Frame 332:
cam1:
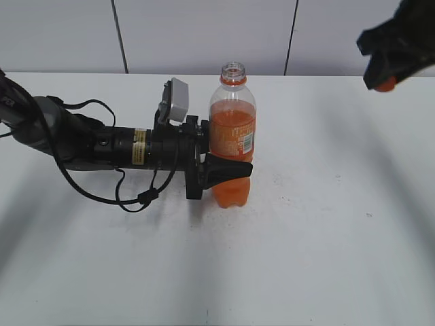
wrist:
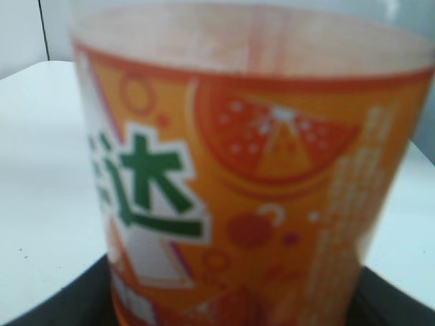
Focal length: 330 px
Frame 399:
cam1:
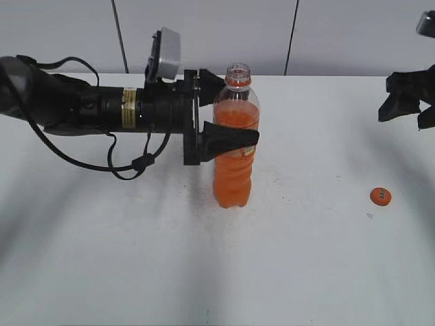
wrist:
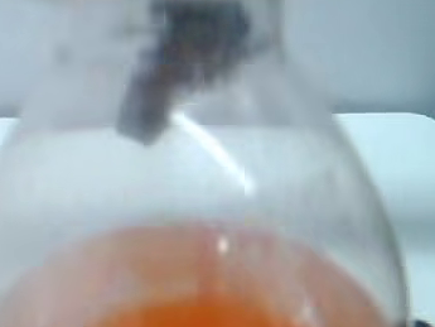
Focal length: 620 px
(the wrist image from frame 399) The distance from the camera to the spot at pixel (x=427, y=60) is 64.3 centimetres.
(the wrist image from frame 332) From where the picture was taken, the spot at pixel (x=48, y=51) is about 62.4 centimetres away.
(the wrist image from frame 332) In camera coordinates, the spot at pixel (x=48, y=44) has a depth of 61.7 centimetres.
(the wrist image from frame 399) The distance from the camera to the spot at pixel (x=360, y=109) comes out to 66.2 centimetres.
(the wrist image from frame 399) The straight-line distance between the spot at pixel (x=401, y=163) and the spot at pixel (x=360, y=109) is 12.5 centimetres.
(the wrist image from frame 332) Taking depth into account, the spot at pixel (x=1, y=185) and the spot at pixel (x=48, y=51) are 44.2 centimetres apart.
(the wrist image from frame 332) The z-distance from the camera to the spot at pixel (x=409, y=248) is 23.2 centimetres.
